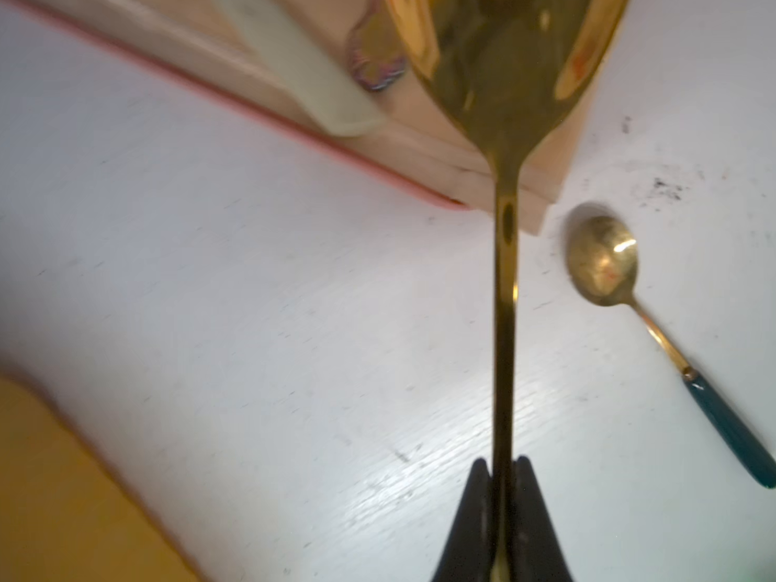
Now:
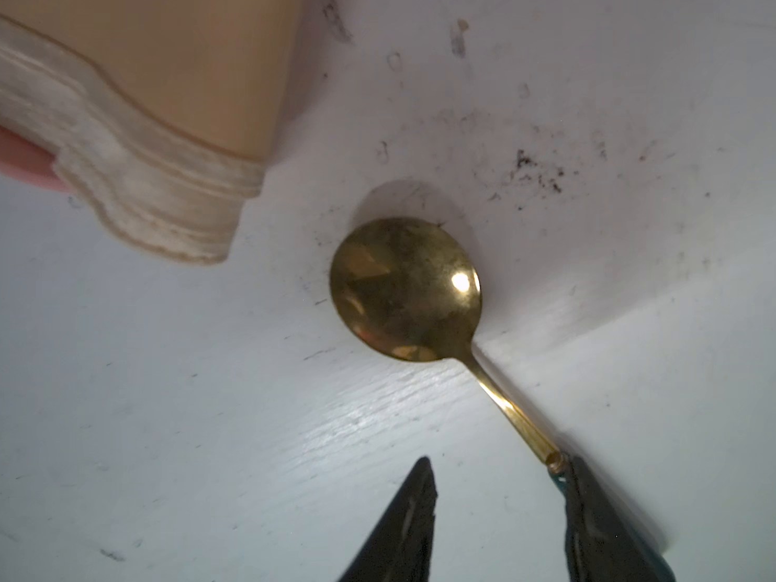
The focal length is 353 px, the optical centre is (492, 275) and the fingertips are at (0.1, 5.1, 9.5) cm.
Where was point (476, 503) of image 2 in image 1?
[632, 415]
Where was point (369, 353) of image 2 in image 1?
[571, 304]
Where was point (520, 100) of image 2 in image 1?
[656, 152]
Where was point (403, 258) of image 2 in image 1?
[598, 240]
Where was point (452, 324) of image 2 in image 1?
[624, 280]
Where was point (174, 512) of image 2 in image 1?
[444, 422]
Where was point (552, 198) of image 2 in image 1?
[675, 203]
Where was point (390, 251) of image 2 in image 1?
[596, 235]
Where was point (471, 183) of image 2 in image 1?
[631, 198]
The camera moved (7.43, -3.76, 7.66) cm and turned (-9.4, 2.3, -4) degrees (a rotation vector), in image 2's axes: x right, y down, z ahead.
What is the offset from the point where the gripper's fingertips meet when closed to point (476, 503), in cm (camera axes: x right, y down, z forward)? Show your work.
In image 1: (632, 415)
Lens distortion: small
Corrected for the turn = (632, 415) rotated by (9.4, -2.3, 4) degrees = (602, 358)
Parallax in y = 358 - 503 = -145 px
Pixels from centre = 358 - 275 = 83 px
Depth = (focal length * move down - pixels from centre * move ahead) / parallax = (353 * (-3.76) - 83 * 7.66) / (-145) = (-1327.28 - 635.78) / (-145) = -1963.06 / (-145) = 13.5 cm
Right of the camera ~ -0.7 cm
Down from the camera ~ 8.1 cm
Offset = (right, down, depth) - fingertips = (-0.7, 8.1, 13.5) - (0.1, 5.1, 9.5) = (-0.8, 3.0, 4.0) cm
Between the fingers? no
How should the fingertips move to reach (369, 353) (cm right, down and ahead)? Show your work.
In image 1: (571, 304)
Lens distortion: small
Corrected for the turn = (571, 304) rotated by (9.4, -2.3, 4) degrees = (556, 251)
Parallax in x = 556 - 369 = 187 px
Pixels from centre = 556 - 492 = 64 px
Depth = (focal length * move right - pixels from centre * move ahead) / parallax = (353 * 7.43 - 64 * 7.66) / 187 = (2622.79 - 490.24) / 187 = 2132.55 / 187 = 11.4 cm
Right of the camera = (x - centre x) * depth / focal length = (369 - 492) * 11.4 / 353 = -4.0 cm
Down from the camera = (y - centre y) * depth / focal length = (353 - 275) * 11.4 / 353 = 2.5 cm
Offset = (right, down, depth) - fingertips = (-4.0, 2.5, 11.4) - (0.1, 5.1, 9.5) = (-4.1, -2.6, 1.9) cm
Between the fingers? no
